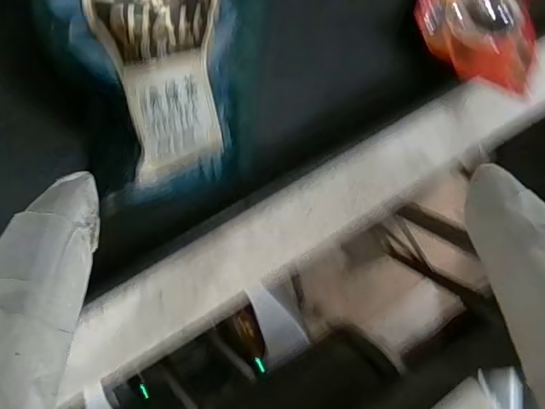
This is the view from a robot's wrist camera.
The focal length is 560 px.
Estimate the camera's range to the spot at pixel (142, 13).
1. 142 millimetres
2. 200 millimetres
1
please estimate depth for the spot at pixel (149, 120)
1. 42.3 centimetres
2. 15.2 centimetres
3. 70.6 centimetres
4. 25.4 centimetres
2
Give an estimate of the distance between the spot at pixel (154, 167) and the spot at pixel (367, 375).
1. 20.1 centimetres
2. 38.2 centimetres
2
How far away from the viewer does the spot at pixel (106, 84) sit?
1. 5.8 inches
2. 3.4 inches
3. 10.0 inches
1
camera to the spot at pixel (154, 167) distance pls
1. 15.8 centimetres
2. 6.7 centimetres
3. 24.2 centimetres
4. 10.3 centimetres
1
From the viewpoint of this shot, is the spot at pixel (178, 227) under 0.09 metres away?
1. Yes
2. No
2
